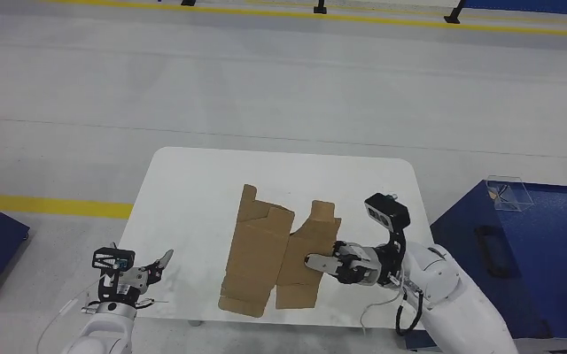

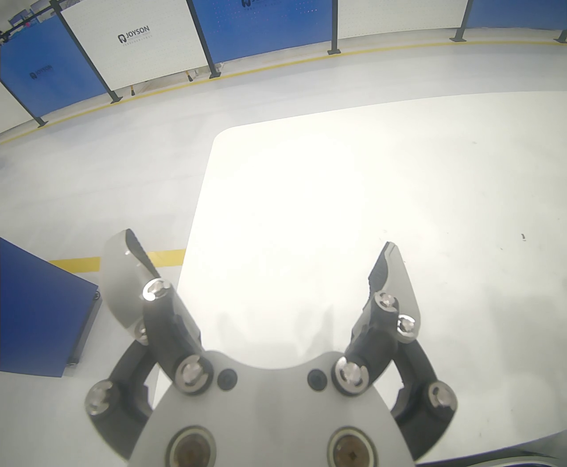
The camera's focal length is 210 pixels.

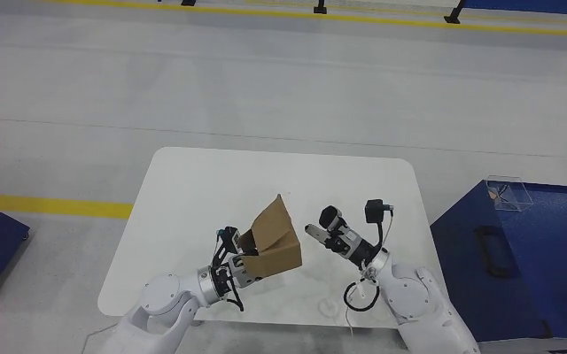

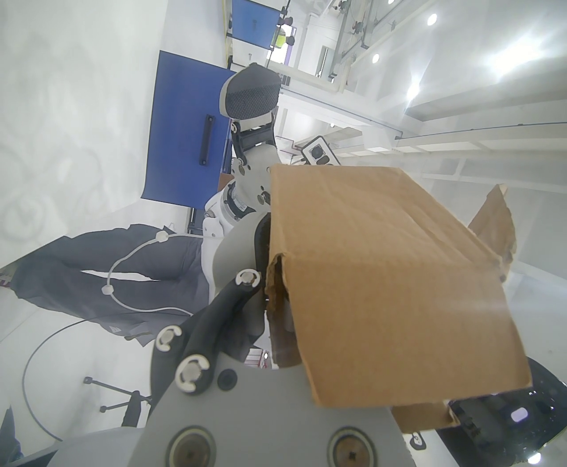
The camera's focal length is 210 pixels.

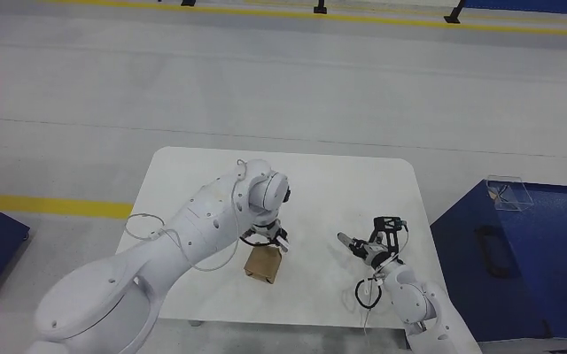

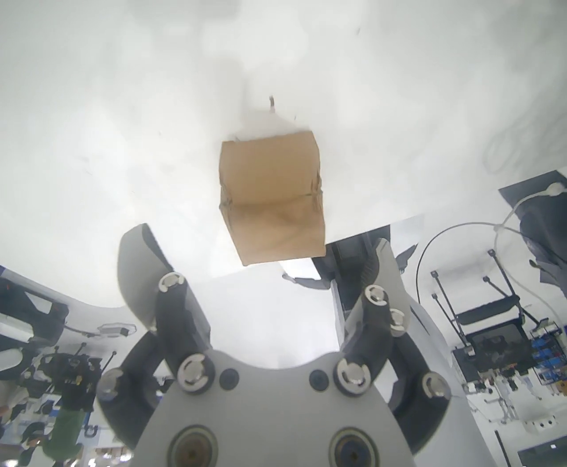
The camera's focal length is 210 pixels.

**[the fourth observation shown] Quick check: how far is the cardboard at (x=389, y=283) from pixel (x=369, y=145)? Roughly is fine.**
285 in

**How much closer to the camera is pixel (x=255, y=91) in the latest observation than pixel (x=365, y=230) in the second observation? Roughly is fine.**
6 in

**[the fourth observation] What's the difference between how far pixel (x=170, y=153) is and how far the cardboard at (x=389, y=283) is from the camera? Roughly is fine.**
20 in

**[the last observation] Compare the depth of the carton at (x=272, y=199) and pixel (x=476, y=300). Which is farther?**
Pixel (x=476, y=300)

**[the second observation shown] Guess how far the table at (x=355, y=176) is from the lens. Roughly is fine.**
15 in

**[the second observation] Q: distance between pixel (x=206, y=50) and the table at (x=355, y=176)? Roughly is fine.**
117 in

